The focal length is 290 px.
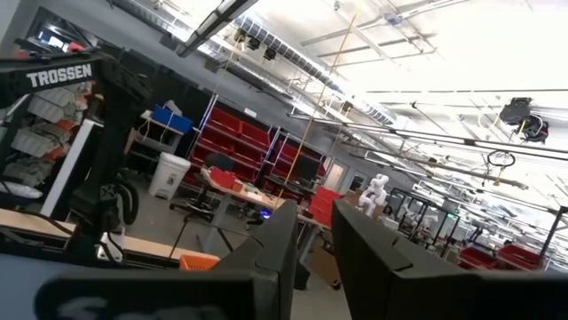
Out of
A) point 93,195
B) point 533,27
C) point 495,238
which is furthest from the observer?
point 495,238

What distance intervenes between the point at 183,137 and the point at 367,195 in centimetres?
246.2

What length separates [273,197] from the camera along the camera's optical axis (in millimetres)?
3073

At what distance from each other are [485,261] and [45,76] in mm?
4847

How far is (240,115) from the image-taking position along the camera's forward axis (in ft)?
13.360

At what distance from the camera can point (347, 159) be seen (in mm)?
5260

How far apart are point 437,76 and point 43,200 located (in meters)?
4.140

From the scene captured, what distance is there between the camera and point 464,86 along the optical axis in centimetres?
346.9

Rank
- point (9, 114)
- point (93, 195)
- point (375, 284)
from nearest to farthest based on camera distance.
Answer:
point (375, 284) < point (93, 195) < point (9, 114)

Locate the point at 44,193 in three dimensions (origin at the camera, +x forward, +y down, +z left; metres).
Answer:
(2.178, 0.245, 1.846)

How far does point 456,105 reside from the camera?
3.906 m

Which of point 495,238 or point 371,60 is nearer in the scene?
point 371,60

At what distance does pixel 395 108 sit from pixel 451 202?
2.036 meters

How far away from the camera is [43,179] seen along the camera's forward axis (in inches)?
87.64

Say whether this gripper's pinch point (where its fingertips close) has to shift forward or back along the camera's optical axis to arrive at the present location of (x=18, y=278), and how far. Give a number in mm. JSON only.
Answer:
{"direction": "forward", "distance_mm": 381}

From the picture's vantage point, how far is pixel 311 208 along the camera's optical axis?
9.891 ft

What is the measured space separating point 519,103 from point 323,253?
292.0cm

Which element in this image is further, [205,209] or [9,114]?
[205,209]

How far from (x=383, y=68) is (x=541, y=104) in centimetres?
179.0

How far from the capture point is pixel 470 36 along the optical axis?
267.8 cm

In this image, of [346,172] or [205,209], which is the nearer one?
[205,209]

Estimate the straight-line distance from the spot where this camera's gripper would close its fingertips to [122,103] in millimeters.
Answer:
572

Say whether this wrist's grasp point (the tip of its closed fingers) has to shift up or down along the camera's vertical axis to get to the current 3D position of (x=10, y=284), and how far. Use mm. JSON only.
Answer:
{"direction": "down", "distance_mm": 185}

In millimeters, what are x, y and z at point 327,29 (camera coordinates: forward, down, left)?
(3482, -1604, -513)

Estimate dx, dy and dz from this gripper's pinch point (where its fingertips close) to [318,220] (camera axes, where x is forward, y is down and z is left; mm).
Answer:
(2845, 593, -331)

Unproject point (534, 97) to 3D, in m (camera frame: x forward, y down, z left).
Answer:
(3.127, -0.706, -2.755)

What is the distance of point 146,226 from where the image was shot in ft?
9.027
